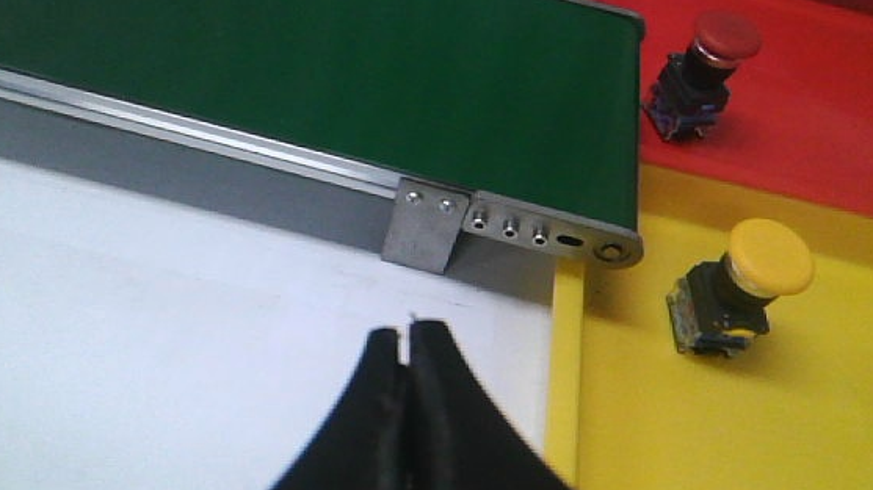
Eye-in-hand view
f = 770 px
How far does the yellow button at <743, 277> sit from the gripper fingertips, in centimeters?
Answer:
26.3cm
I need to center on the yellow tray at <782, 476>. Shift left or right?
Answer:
Right
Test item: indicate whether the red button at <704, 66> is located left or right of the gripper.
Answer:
Right
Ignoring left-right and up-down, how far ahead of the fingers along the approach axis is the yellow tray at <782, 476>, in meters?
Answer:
0.182m
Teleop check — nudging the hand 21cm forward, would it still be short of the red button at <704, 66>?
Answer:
Yes
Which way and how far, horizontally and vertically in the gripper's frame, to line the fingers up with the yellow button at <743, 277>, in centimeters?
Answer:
Right 14.7cm, down 8.9cm
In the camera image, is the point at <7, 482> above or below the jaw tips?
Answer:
Below
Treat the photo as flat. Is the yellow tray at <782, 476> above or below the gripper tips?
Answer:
Below
